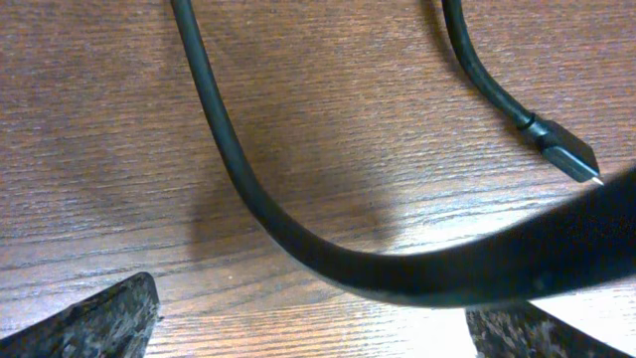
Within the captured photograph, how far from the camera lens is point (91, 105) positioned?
10.4 centimetres

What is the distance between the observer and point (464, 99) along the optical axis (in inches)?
4.59

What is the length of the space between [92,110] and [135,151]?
0.060 feet

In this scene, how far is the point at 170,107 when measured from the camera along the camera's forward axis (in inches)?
4.19

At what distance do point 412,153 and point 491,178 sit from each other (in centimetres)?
3.3

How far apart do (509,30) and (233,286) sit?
0.14 metres

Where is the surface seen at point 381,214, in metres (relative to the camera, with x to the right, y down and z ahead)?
(0.023, 0.013, 0.118)

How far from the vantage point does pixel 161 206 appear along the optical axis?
11.0 cm

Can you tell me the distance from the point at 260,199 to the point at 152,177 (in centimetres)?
3.7

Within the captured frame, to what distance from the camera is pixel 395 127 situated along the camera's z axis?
0.378 ft

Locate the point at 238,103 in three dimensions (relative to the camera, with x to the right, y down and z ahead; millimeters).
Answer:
(-27, -26, 109)

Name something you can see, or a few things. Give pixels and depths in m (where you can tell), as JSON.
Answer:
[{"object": "plug", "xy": [569, 155], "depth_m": 0.115}, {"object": "black cord", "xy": [234, 170]}]

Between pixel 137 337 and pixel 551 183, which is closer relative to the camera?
pixel 137 337

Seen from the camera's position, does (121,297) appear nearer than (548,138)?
Yes

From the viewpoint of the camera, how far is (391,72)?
0.370 ft

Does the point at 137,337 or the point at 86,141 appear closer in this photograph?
the point at 137,337

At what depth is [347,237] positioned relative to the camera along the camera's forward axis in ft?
0.39

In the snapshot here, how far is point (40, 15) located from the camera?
0.10m
